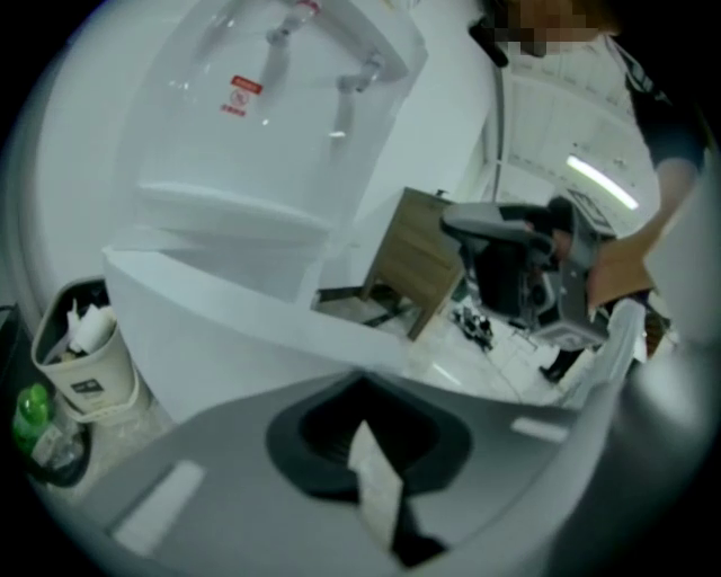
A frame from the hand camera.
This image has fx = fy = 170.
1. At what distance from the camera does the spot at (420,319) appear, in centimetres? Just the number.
89.3
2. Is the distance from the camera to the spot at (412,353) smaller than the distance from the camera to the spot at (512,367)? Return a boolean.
true
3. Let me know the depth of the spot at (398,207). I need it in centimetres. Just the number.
91.2
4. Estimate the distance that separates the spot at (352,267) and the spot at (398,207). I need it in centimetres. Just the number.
43.8
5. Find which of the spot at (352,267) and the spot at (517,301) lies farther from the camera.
spot at (352,267)
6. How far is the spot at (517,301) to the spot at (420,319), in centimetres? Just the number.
79.1
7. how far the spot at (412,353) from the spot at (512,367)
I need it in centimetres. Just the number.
277.8
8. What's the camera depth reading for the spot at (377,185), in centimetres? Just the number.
72.6
